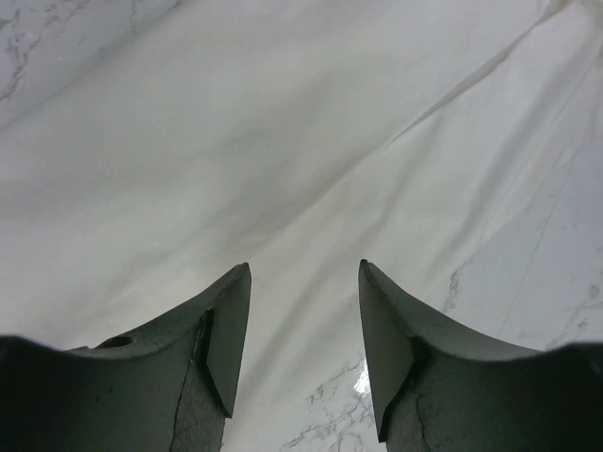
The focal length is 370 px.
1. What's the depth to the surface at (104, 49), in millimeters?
Approximately 189 mm.
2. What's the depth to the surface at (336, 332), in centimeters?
About 25.2 cm from the camera.
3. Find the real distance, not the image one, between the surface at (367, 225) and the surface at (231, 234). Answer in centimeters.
They're about 8.9 cm apart.
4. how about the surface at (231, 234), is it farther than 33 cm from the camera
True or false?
false
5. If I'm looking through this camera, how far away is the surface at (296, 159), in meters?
0.226 m, roughly.
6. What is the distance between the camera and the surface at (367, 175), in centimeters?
I'd say 24.0 cm.
